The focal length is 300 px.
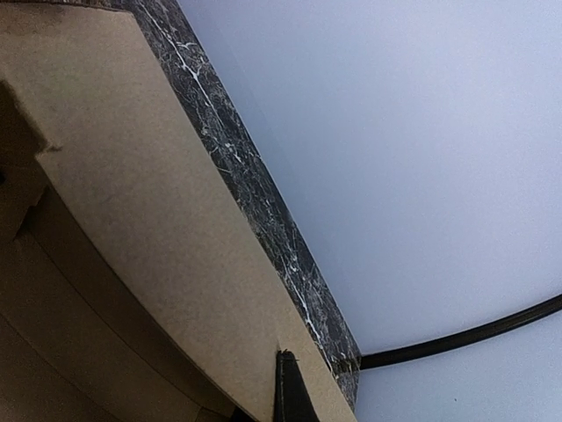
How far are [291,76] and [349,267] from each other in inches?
16.65

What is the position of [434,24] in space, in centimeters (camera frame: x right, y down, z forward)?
(29.0, -33.6, 41.5)

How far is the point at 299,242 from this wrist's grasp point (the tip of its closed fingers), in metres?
0.51

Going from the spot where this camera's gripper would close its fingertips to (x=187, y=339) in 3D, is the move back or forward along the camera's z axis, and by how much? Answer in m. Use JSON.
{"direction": "back", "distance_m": 0.042}

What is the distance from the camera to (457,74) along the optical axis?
1.439 ft

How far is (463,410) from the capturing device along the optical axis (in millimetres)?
472

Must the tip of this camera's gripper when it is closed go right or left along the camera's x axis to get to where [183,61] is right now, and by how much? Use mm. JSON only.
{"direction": "left", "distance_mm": 148}

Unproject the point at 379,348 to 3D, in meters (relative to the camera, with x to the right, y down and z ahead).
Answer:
(0.293, 0.374, 0.731)

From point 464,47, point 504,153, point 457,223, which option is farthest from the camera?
point 457,223

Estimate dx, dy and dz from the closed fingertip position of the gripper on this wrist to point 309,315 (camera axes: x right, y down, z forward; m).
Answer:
(0.066, 0.136, 0.430)

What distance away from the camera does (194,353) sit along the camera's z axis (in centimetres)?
5.1

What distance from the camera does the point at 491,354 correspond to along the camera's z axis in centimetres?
55.0

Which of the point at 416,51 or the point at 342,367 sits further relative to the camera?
the point at 342,367

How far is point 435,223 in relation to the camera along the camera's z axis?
1.840 ft

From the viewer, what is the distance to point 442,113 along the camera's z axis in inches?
18.75

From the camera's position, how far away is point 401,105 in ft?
1.62

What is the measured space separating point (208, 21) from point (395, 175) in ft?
1.60

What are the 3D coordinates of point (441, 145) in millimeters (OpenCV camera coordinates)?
(319, -125, 500)

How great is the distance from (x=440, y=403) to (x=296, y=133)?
688mm

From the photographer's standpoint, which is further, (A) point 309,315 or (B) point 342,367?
(B) point 342,367

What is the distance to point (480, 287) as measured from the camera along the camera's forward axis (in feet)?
1.91

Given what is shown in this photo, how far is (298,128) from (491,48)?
0.42m

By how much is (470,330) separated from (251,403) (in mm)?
813

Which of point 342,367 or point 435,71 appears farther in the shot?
point 342,367

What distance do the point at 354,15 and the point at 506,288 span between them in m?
0.69

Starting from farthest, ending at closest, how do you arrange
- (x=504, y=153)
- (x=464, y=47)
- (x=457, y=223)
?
1. (x=457, y=223)
2. (x=504, y=153)
3. (x=464, y=47)

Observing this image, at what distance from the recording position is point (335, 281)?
68.0cm
